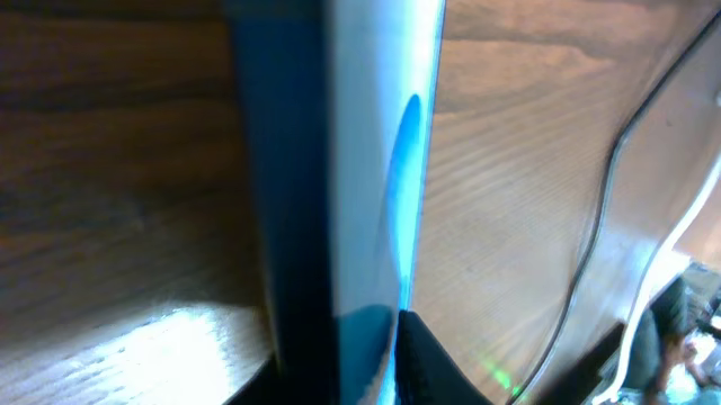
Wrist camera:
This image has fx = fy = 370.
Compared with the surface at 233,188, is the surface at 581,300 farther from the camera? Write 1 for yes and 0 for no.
1
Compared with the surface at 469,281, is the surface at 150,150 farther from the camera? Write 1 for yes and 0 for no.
0
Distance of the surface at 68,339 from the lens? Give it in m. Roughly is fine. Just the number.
0.07
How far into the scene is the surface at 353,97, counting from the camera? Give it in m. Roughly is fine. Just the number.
0.07
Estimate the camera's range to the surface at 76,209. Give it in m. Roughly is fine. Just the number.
0.06
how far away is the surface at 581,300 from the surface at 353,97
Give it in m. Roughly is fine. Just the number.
0.33
